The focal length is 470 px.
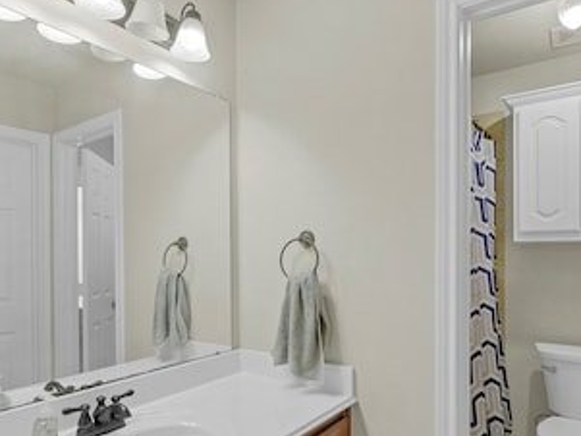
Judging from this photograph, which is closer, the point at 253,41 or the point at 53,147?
the point at 53,147

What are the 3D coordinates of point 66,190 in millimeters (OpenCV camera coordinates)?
(-683, -77, 1400)

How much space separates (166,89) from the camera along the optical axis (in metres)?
1.76

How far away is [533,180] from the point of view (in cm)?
268

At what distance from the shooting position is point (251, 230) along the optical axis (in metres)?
1.92

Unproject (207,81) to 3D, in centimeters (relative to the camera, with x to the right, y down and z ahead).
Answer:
(-34, -52, 190)

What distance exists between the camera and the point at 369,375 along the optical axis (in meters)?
1.60

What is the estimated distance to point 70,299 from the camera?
4.56 ft

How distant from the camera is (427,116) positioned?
5.08 ft

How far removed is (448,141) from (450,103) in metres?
0.12

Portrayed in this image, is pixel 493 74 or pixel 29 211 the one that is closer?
pixel 29 211

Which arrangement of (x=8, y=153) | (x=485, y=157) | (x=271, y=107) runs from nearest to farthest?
(x=8, y=153) → (x=271, y=107) → (x=485, y=157)

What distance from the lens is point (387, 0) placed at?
1.67m

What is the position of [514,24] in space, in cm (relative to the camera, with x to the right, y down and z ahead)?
(106, -91, 243)

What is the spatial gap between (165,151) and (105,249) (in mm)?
447

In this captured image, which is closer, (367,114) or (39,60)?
(39,60)

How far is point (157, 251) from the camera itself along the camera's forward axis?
1724 mm

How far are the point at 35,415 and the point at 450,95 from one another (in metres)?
1.51

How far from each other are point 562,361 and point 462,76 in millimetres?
1744

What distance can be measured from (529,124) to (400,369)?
5.91 feet

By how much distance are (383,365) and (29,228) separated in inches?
46.8

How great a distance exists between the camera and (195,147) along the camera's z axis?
1872 mm

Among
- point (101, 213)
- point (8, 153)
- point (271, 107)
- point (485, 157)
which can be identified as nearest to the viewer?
point (8, 153)
